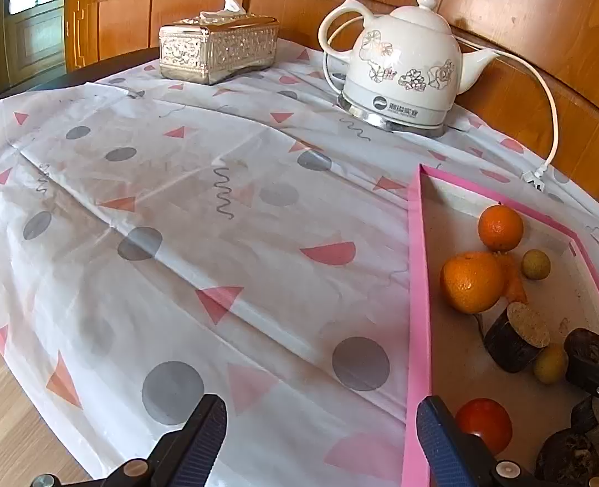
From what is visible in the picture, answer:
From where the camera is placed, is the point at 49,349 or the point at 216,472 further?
the point at 49,349

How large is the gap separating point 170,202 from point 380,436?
0.206 meters

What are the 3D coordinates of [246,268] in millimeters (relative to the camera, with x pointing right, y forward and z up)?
(-31, 198, -15)

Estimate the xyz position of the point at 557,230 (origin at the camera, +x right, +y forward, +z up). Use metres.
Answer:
(0.254, 0.270, 0.026)

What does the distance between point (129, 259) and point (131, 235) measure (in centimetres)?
2.2

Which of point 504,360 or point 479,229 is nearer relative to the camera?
point 504,360

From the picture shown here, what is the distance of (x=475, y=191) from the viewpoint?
278 mm

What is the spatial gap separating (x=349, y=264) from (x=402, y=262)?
3.9 centimetres

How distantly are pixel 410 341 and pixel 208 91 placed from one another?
41.7cm

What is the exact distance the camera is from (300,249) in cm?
21.9

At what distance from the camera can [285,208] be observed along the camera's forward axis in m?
0.251

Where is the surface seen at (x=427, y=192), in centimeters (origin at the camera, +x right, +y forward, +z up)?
(11.1, 28.3, 4.8)

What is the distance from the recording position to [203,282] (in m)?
0.185

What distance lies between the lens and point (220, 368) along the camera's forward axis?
149 millimetres

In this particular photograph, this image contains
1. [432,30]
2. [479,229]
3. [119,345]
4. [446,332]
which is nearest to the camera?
[119,345]

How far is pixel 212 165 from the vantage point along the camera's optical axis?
0.284m

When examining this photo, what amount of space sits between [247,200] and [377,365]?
0.152 m

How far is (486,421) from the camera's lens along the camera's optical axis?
0.390 ft

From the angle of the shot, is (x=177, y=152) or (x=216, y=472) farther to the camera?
(x=177, y=152)

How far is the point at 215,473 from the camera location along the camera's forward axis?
115mm

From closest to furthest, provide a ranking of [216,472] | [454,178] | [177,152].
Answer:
[216,472]
[454,178]
[177,152]

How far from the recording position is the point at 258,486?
0.113m

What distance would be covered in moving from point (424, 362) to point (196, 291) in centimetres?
12.3
